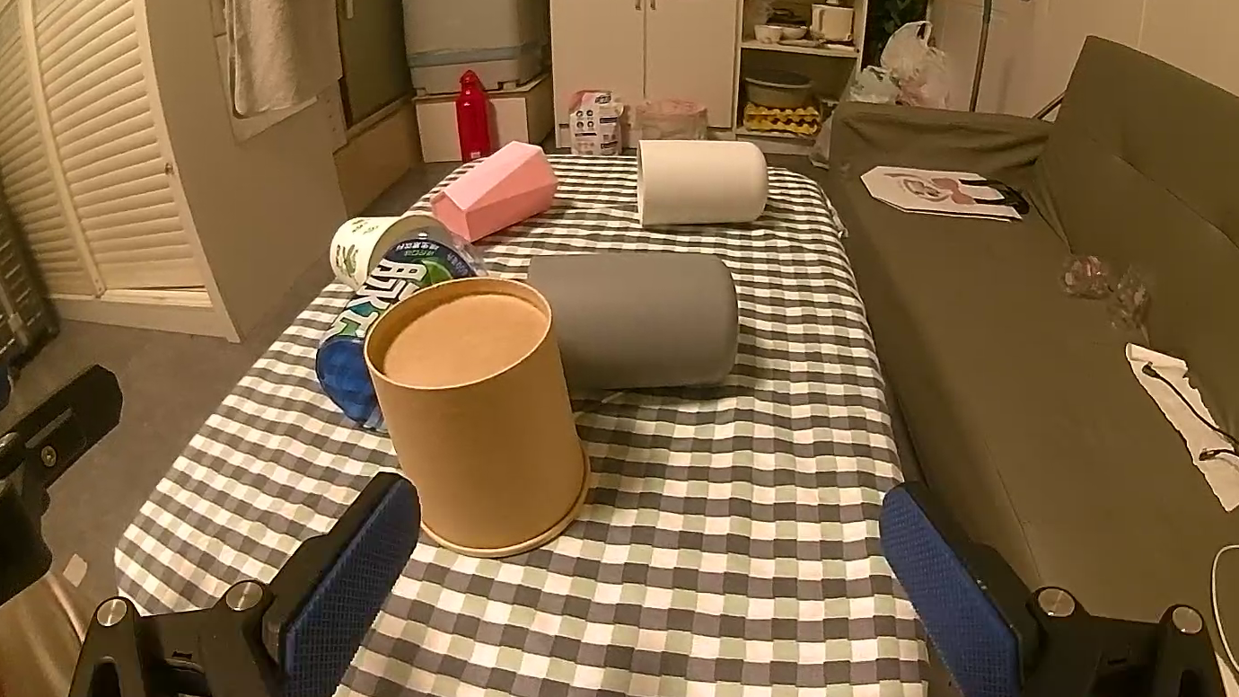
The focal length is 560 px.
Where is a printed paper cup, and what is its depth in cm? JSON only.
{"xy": [364, 249], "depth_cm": 31.0}
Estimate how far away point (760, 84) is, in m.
1.983
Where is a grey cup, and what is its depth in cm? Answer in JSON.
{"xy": [645, 321], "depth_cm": 25.6}
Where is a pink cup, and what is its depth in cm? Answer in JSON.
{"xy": [494, 202], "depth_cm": 41.4}
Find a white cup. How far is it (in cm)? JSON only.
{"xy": [700, 181], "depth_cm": 42.0}
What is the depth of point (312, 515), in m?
0.215
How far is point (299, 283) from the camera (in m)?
1.316
